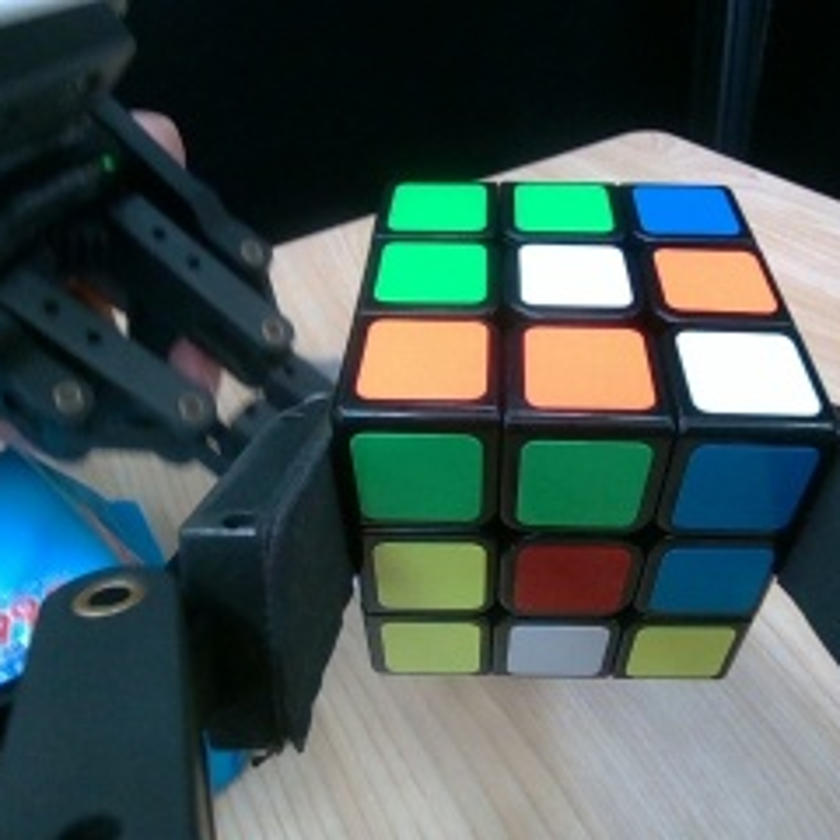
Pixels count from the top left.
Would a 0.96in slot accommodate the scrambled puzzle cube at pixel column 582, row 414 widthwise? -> No.
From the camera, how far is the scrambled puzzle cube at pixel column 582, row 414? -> Roughly 2.9in.
